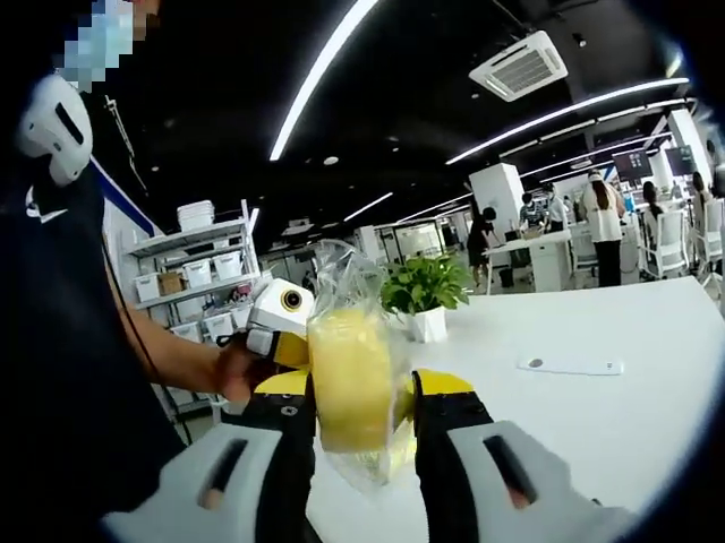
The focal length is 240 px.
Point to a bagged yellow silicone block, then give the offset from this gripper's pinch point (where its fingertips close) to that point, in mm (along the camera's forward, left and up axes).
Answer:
(352, 390), offset (-40, 16, 5)

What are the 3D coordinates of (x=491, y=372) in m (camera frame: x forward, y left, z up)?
(0.512, -0.329, -0.272)

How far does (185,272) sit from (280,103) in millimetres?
1893

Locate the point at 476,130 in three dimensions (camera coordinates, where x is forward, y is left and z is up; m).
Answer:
(3.003, -1.767, 2.162)

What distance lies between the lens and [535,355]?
0.486 m

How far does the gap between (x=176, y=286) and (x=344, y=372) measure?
244.6 cm

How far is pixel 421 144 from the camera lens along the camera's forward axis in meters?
3.362

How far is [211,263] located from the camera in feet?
6.597

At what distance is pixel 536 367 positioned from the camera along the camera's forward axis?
1.445 ft

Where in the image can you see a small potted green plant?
(424, 295)

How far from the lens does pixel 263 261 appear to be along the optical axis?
5.379 m

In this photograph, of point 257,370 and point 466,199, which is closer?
point 257,370

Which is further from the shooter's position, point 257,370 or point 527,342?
point 527,342

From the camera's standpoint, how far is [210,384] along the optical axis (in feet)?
0.776

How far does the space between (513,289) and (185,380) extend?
13.641 feet

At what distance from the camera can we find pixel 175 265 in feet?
8.919

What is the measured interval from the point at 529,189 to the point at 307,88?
5757 millimetres

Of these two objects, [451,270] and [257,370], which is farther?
[451,270]

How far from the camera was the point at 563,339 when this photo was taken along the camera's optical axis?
0.479 meters

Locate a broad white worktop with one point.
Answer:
[634,419]
